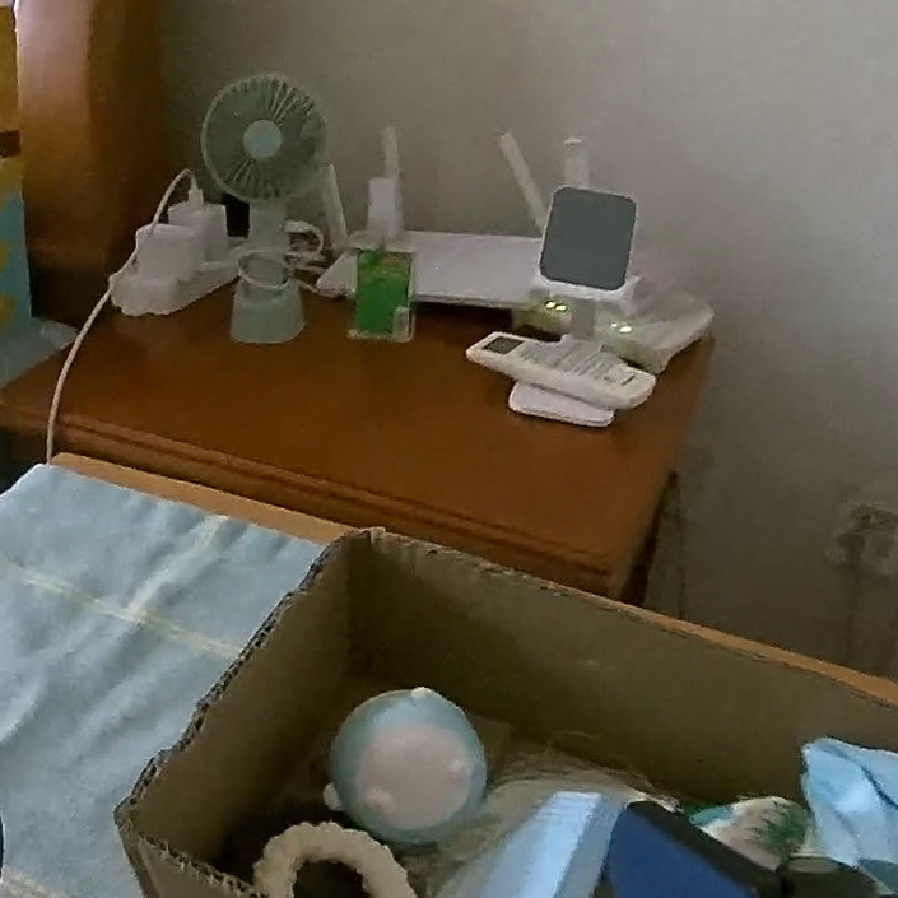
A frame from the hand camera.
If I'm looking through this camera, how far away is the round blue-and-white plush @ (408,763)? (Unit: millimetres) approx. 261 millimetres
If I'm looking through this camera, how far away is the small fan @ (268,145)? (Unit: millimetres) approx. 665 millimetres
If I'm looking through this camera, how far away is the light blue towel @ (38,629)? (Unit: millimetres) approx. 389 millimetres
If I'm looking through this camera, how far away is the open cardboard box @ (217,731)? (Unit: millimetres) approx. 258 millimetres
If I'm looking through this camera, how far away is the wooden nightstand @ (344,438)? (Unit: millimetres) approx. 617 millimetres
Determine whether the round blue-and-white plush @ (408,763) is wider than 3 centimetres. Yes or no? yes
